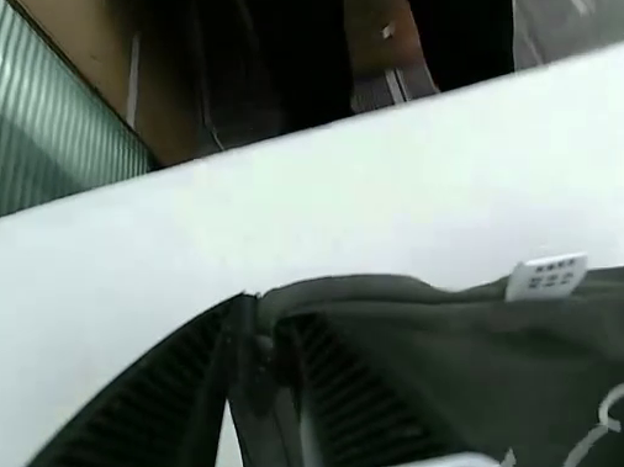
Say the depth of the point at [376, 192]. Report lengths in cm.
41.9 cm, roughly.
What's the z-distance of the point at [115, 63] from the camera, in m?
About 1.294 m from the camera.
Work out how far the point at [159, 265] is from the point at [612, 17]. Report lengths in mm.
Around 1300 mm.
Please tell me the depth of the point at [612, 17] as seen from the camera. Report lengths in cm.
130.7 cm from the camera.
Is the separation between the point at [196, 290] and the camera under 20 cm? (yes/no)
No
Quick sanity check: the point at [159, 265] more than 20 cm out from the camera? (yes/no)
Yes
